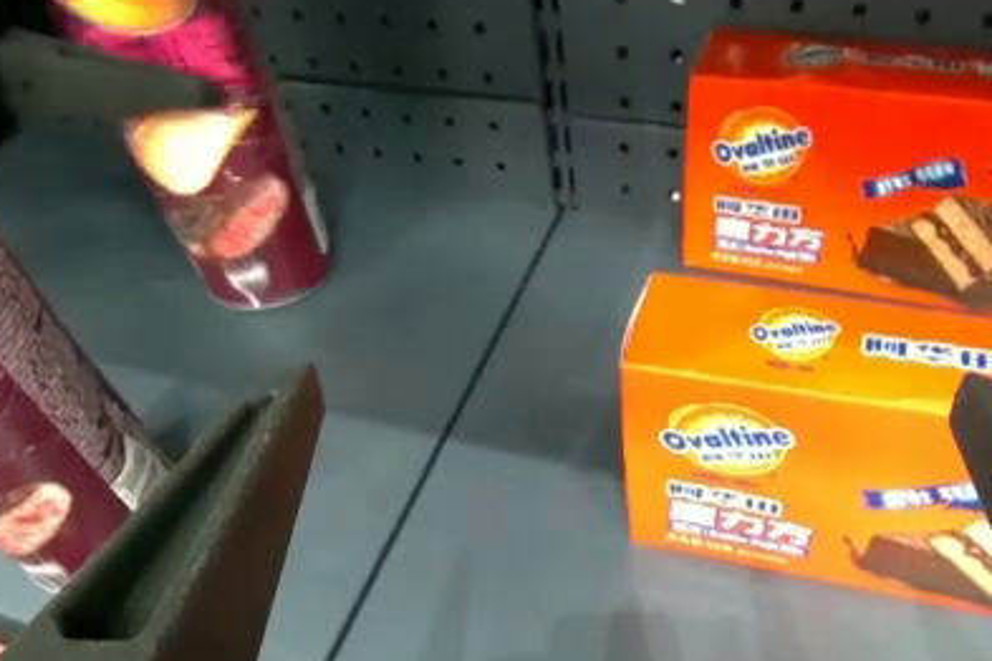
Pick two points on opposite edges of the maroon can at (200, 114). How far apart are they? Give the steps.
Physical size ≈ 6.5 cm
Edge pixels: (129, 151), (271, 79)
Size in the image = √((271 − 129)² + (151 − 79)²) = 159 px
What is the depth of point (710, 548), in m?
0.286
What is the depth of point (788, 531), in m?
0.264
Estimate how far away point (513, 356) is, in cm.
35.9
